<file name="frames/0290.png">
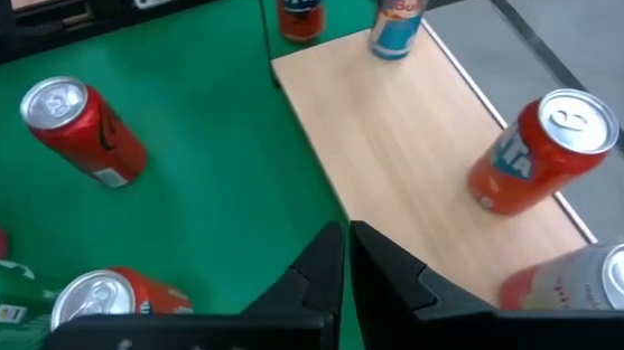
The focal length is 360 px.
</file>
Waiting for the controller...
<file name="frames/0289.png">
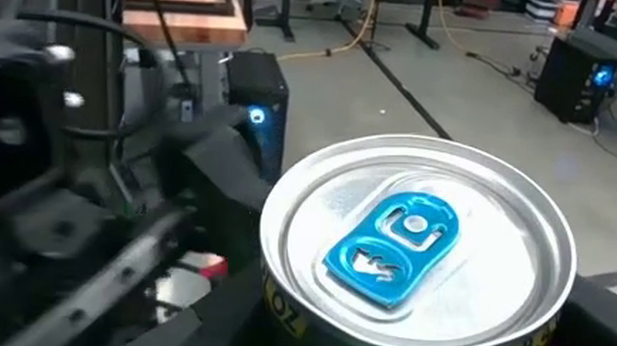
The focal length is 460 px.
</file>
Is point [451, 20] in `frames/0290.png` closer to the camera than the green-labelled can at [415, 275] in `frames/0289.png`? no
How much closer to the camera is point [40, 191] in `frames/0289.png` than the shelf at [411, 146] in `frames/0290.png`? 8.8 in
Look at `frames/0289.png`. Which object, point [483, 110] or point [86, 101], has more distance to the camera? point [483, 110]
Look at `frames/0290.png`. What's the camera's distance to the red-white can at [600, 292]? about 8.1 in
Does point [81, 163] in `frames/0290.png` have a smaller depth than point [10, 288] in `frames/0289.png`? no
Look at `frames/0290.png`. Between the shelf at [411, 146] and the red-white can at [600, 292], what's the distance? about 8.3 in
